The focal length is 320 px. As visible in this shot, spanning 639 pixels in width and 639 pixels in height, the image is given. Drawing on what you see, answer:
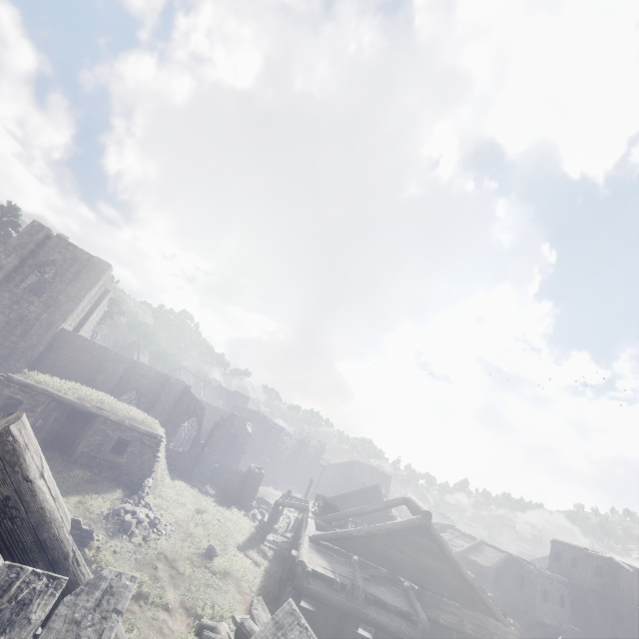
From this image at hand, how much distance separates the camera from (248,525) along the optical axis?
23.9 meters

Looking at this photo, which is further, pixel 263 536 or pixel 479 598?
pixel 263 536

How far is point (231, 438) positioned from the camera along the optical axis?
3881 centimetres

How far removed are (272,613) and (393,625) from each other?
4729 mm

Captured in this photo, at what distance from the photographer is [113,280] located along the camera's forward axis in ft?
99.6

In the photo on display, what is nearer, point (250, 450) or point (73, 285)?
point (73, 285)

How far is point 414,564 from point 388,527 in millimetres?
1714

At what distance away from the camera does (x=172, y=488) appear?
21625 millimetres

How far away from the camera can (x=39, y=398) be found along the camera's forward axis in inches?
650

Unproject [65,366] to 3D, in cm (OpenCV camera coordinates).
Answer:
(-1891, 353, 2378)

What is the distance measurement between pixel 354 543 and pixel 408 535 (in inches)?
92.4

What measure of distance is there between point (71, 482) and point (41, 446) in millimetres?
3316

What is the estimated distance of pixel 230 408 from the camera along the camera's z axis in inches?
2138

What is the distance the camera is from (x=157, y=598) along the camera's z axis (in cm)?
1162

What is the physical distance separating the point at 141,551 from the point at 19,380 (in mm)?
10742

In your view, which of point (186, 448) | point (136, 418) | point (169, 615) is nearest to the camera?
point (169, 615)

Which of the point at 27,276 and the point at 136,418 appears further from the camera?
the point at 27,276

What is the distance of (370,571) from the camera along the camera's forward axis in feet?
42.2

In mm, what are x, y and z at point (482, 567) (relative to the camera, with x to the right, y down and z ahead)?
(13205, 20069, 25844)

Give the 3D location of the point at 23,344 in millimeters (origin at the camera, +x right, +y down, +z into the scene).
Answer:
(-20949, 1802, 22609)

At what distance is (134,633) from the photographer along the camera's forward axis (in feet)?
32.0

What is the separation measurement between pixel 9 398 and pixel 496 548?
40.6 m

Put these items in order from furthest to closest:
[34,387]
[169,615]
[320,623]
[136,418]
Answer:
[136,418] > [34,387] > [320,623] > [169,615]
